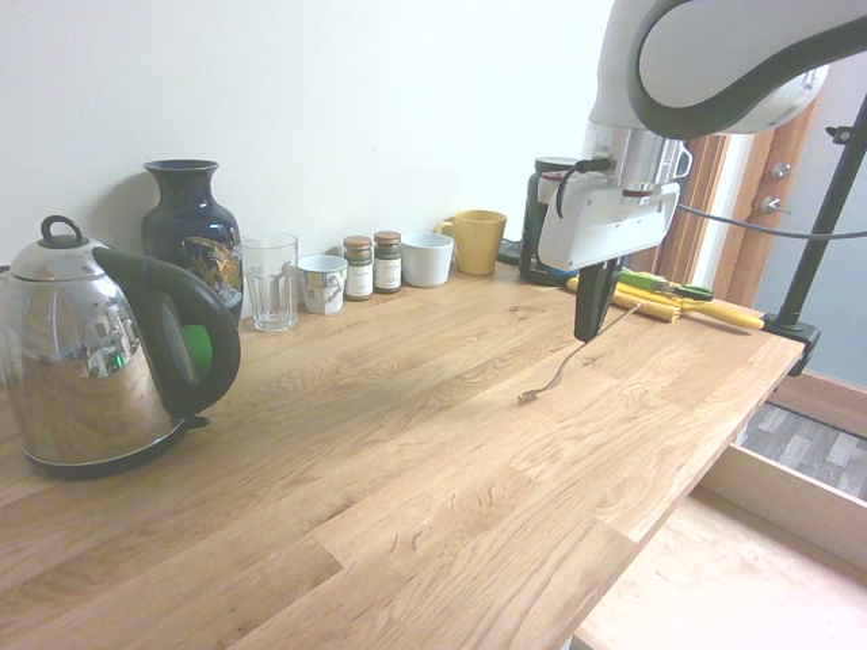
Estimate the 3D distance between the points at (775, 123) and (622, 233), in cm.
15.2
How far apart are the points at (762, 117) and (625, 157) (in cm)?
11.3
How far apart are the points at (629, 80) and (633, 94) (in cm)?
1.0
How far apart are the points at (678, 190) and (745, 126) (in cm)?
17.3
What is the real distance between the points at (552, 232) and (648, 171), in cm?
10.3
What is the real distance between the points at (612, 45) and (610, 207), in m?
0.139
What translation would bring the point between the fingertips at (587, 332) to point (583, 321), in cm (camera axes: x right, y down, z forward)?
-0.8, -1.2, -1.2
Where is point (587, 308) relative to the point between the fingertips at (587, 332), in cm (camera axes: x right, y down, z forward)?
-0.7, -2.7, -2.4
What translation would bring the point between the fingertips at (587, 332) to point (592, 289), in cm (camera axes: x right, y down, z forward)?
-0.6, -4.6, -3.9
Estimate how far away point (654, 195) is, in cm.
54.1
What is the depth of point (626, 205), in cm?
51.6
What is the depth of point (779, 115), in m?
0.402
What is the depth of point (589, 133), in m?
0.497
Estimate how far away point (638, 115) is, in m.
0.392
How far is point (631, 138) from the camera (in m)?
0.467
